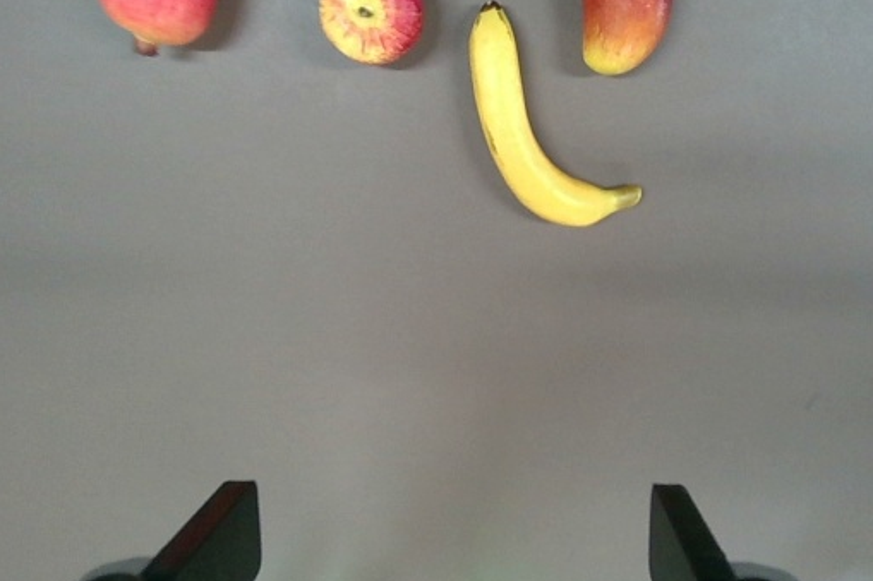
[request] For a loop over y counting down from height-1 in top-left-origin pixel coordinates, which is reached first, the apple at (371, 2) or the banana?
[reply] the banana
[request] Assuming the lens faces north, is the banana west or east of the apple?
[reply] east
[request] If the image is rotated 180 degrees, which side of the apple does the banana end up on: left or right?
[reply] left
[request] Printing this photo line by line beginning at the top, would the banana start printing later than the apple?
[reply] yes
